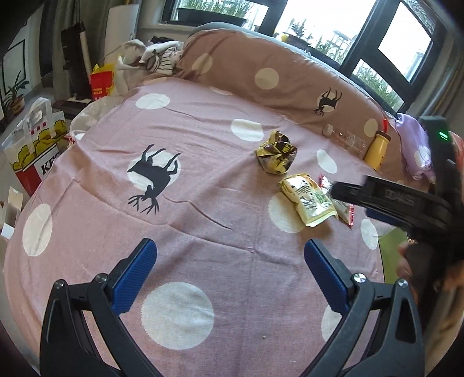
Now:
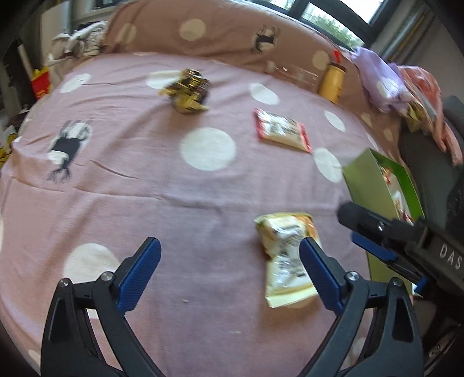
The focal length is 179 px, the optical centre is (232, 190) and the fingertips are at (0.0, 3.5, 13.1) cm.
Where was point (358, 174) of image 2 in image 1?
[389, 243]
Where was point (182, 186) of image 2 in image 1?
[270, 243]
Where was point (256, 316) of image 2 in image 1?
[309, 350]
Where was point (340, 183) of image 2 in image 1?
[375, 250]
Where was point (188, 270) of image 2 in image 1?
[269, 313]
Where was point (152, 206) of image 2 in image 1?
[245, 257]
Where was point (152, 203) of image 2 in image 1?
[245, 255]
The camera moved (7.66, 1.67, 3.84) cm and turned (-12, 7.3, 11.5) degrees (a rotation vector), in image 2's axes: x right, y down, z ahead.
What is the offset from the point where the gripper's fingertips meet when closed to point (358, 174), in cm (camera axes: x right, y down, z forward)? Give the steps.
Same point in image 1: (389, 243)
Lens distortion: too large to triangulate
Depth ≈ 23.2 cm
Right of the camera ≈ 20.1 cm
Down from the camera ≈ -2.5 cm
From the fingertips = (right, down, depth) - fingertips = (20.1, -2.5, 23.2) - (0.0, 3.5, 13.1) = (20.1, -6.0, 10.1) cm
Between the fingers? no
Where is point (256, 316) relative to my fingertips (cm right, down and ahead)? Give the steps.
Same point in image 1: (309, 350)
Lens distortion: too large to triangulate
Depth ≈ 12.9 cm
Right of the camera ≈ 2.1 cm
Down from the camera ≈ 11.3 cm
From the fingertips = (right, down, depth) - fingertips = (2.1, 11.3, 12.9) - (0.0, 3.5, 13.1) = (2.1, 7.8, -0.2) cm
Between the fingers? no
